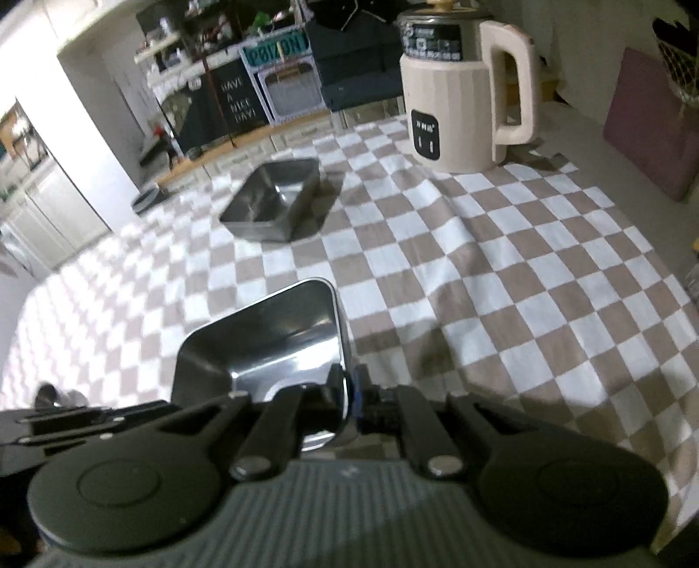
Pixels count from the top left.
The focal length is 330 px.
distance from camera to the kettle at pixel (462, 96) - 30.4 centimeters
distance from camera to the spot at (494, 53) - 25.5 centimeters
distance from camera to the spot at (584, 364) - 22.1 centimeters
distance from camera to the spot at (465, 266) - 30.4 centimeters
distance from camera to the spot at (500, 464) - 5.3 centimeters
